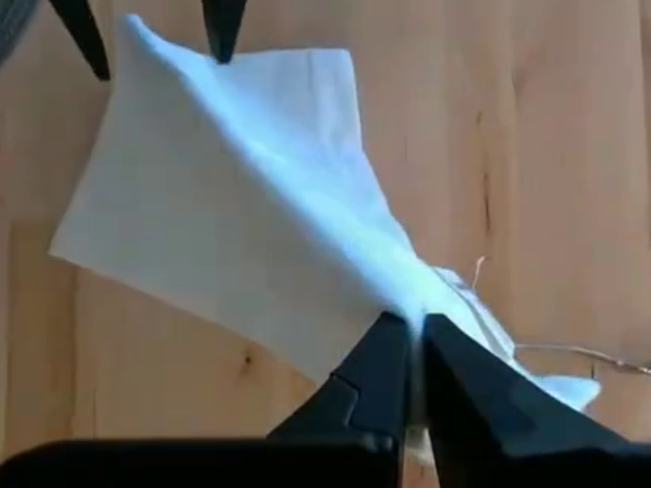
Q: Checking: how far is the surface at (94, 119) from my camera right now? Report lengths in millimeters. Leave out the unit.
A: 263
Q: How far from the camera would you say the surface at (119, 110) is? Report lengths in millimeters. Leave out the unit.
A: 262
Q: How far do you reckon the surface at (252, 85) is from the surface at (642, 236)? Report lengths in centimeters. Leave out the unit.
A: 24.6
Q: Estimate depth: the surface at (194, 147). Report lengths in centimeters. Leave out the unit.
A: 25.2
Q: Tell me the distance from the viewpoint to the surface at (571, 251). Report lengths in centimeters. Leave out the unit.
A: 28.8
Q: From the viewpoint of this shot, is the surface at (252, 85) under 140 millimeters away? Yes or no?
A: No
